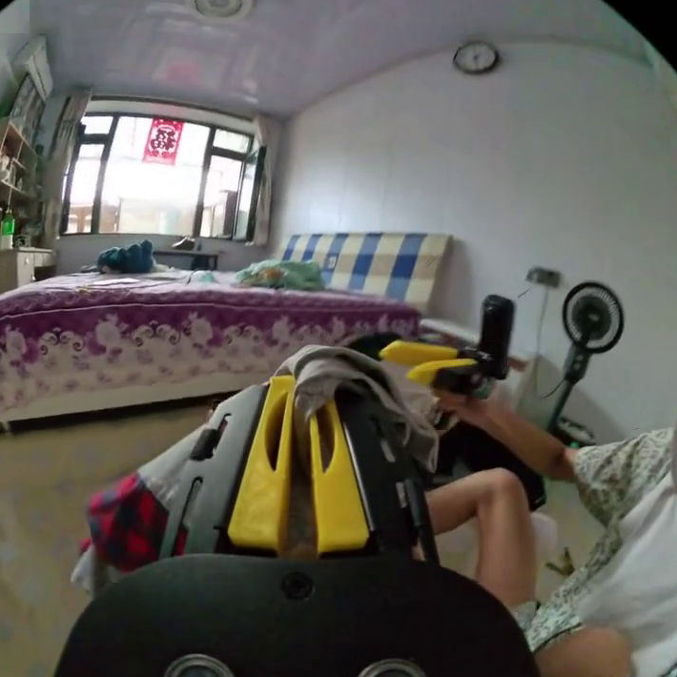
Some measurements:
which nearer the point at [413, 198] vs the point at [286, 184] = the point at [413, 198]
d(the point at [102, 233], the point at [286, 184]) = 2.42 m
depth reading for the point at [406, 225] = 2.11 m
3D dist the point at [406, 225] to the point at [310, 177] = 1.54 m
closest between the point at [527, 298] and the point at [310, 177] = the point at [527, 298]
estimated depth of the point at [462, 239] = 1.79 m
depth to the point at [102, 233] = 2.34 m
